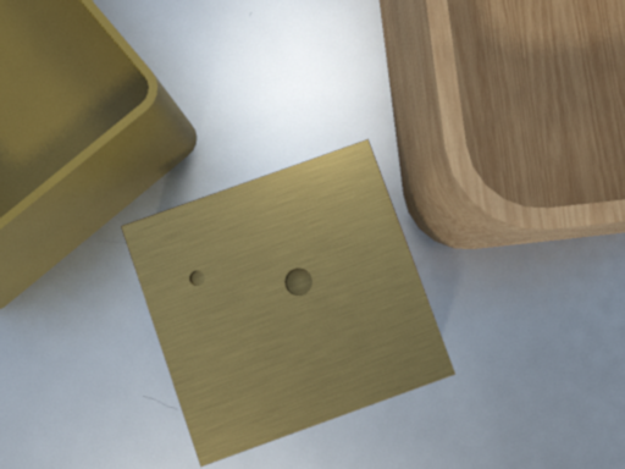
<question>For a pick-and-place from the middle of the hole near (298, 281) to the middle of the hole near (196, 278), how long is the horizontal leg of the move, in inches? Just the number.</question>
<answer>2.1</answer>
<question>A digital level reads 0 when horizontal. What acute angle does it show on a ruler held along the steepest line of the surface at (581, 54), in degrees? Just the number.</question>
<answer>0</answer>
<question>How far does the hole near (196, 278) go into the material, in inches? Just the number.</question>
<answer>0.3</answer>
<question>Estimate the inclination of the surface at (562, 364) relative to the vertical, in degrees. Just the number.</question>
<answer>90</answer>
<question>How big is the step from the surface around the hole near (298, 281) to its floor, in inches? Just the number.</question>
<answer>0.9</answer>
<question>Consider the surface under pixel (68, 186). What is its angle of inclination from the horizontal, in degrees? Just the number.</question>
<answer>90</answer>
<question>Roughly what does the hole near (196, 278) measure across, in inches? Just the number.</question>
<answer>0.3</answer>
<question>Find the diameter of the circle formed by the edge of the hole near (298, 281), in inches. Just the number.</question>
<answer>0.6</answer>
